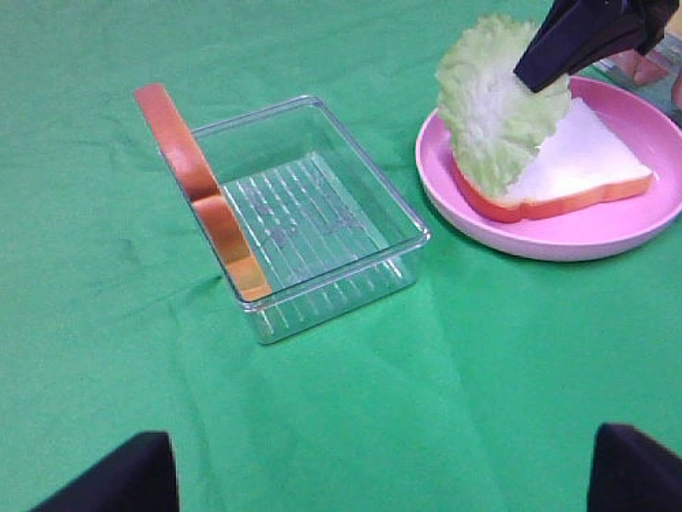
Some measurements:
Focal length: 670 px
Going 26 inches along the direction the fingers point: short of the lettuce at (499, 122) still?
no
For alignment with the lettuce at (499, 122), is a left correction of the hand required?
no
